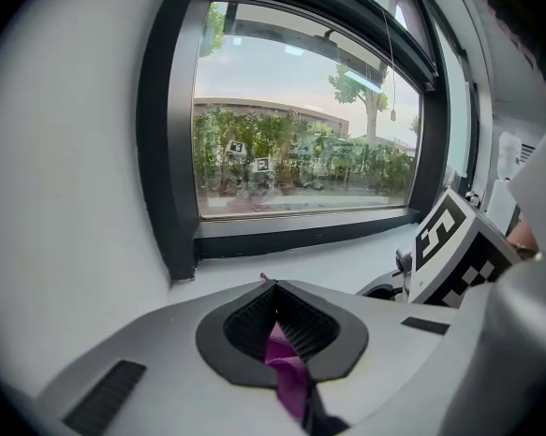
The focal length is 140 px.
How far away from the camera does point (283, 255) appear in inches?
11.76

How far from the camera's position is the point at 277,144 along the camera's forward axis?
304 mm

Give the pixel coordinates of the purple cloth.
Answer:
(284,368)

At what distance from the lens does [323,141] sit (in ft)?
1.073

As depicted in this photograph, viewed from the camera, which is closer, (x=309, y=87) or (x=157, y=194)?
(x=157, y=194)

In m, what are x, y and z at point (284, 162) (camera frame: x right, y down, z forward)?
(0.027, -0.135, 0.326)

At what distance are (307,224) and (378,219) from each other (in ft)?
0.818

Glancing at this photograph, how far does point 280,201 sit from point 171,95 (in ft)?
1.004

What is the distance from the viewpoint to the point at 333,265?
28.1 centimetres

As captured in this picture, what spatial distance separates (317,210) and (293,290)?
34.0cm

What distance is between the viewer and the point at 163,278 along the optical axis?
0.588ft

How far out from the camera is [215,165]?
0.948ft

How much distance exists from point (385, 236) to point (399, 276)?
0.344 metres

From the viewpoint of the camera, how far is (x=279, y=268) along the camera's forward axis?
10.46 inches

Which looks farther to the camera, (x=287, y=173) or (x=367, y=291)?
(x=287, y=173)

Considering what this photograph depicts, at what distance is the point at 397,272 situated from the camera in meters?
0.128

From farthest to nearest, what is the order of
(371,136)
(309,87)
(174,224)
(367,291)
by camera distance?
1. (371,136)
2. (309,87)
3. (174,224)
4. (367,291)

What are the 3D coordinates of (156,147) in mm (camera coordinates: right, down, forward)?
(-139, -83, 129)
